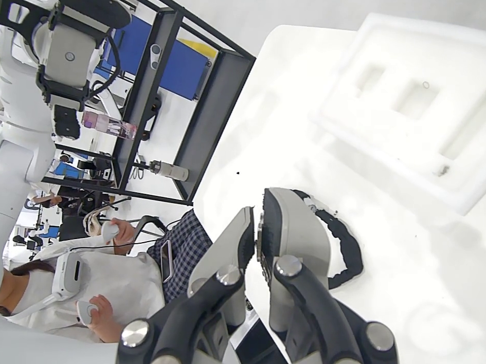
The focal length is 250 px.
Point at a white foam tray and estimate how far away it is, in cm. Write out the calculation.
Pixel: (446, 104)
Opposite edges: (394, 171), (482, 31)
Span in the image = sqrt((482 - 394)^2 + (171 - 31)^2) = 165 px
Real span: about 20.7 cm
Distance from the camera = focal length * real span / span in the image = 250 * 20.7 / 165 = 31.4 cm
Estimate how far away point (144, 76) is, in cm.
105.0
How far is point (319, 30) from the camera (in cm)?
53.0
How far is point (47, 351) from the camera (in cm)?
34.6
